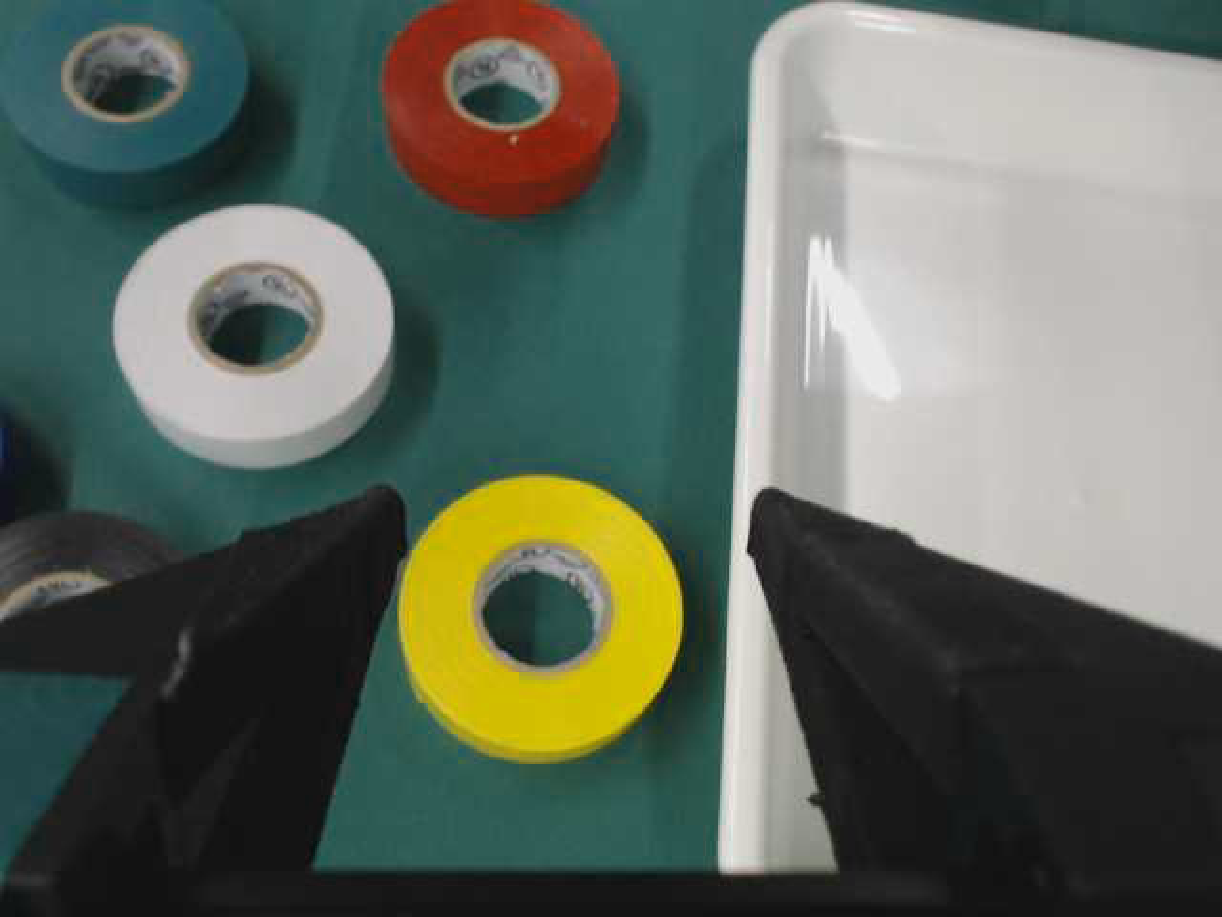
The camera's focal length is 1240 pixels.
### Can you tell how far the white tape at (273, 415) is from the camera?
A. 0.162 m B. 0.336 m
B

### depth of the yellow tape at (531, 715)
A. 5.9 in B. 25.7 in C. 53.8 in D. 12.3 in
D

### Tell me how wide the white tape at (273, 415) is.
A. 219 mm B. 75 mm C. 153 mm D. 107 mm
B

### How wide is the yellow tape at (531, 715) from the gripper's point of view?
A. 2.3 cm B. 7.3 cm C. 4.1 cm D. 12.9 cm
B

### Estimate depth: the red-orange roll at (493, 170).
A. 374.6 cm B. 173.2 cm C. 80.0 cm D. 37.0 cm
D

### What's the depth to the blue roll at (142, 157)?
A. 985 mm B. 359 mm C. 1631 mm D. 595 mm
B

